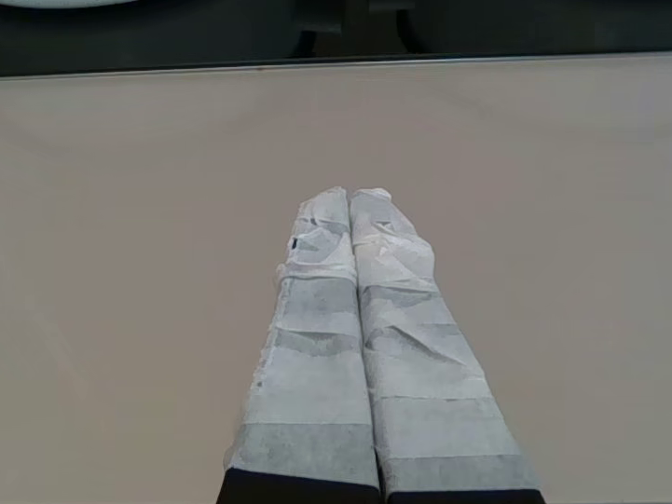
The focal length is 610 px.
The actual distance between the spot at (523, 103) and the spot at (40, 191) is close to 11.1 in.
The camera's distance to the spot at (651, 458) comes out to 9.2 in.
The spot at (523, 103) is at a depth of 14.5 in.
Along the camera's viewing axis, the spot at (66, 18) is 16.7 in out.
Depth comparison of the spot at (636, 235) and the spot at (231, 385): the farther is the spot at (636, 235).
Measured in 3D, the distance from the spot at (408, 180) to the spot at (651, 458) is 6.6 in.
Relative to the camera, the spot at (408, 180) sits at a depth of 12.8 in.
